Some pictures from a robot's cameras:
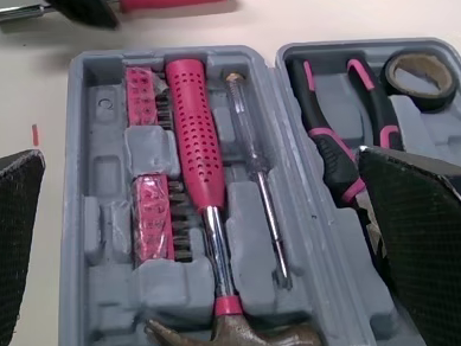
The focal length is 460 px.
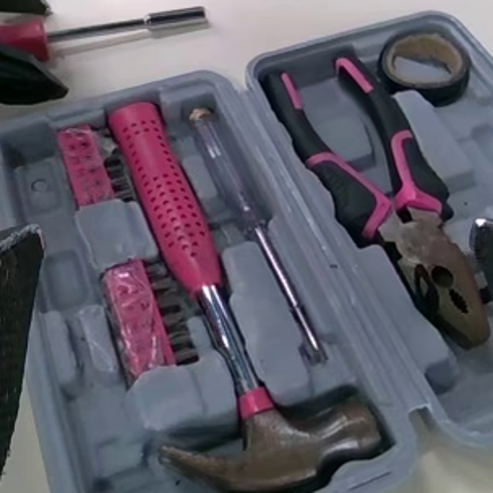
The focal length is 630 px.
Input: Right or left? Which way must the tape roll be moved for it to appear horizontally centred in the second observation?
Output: left
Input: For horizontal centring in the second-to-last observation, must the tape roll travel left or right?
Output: left
